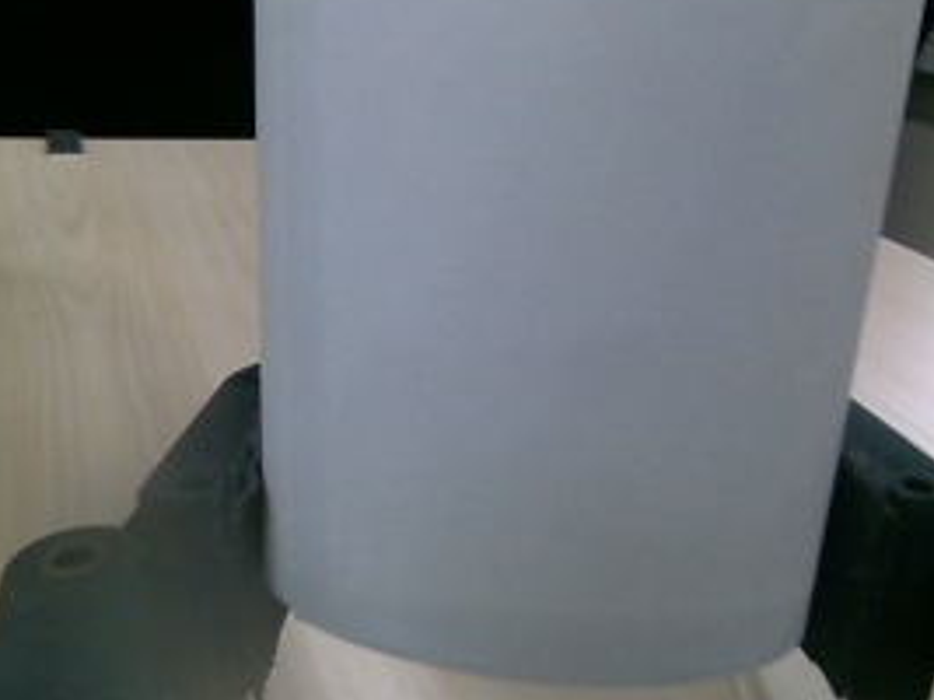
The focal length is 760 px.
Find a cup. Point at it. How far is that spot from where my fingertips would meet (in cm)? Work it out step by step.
Where the fingertips would meet: at (509, 425), depth ~ 11.2 cm
Cup: at (550, 299), depth ~ 5.8 cm
Ahead = object depth - fingertip depth = 5.8 - 11.2 = -5.4 cm
Right of the fingertips ~ -0.1 cm
Down from the fingertips ~ -1.4 cm
Total distance = sqrt(ahead**2 + right**2 + down**2) = sqrt((-5.4)**2 + (-0.1)**2 + (-1.4)**2) = 5.6 cm
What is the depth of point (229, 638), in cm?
7.3
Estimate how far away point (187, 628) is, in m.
0.071
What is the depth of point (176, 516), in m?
0.069
